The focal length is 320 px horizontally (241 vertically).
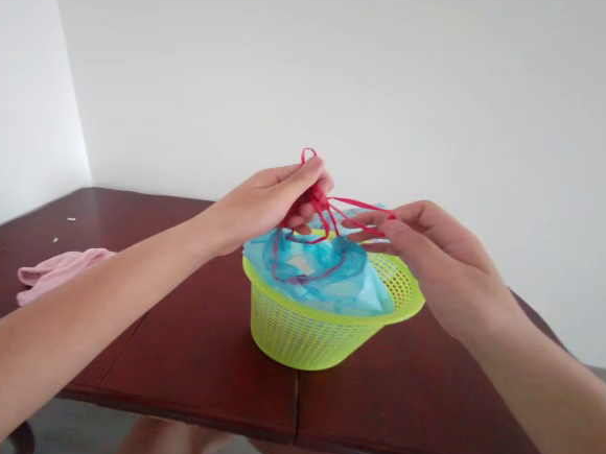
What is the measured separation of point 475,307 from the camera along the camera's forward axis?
25.3cm

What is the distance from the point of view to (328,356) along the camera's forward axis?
1.653 feet

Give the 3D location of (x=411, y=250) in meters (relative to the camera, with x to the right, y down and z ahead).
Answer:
(0.079, 0.023, 0.271)

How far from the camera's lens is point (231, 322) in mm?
614

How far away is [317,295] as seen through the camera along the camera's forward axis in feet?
1.19

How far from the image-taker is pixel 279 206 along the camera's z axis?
0.28 meters

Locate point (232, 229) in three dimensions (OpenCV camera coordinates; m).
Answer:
(-0.059, 0.003, 0.261)

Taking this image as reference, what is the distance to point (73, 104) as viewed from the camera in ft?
3.05

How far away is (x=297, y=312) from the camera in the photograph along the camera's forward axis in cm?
41.9

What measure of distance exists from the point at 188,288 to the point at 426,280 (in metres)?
0.54

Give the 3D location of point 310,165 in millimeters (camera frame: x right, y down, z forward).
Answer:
(4, -73, 294)

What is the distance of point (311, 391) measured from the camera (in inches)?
20.50

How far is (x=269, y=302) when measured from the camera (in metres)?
0.44
